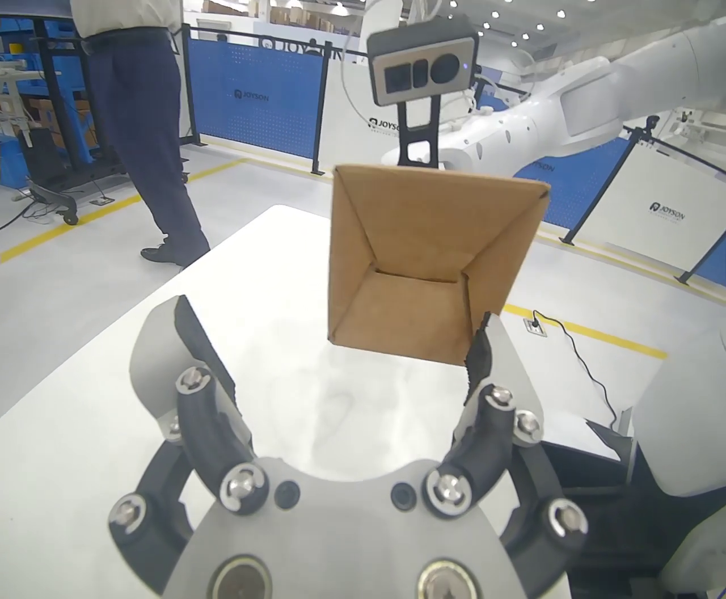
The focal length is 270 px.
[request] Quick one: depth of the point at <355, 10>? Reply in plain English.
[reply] I'd say 354 centimetres.
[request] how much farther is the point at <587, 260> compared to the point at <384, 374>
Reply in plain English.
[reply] 218 centimetres, approximately.
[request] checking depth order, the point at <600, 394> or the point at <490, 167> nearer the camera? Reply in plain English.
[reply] I'd say the point at <490, 167>.
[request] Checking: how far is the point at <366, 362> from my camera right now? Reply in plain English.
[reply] About 40 centimetres.
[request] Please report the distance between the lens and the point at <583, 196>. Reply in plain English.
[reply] 262 centimetres.
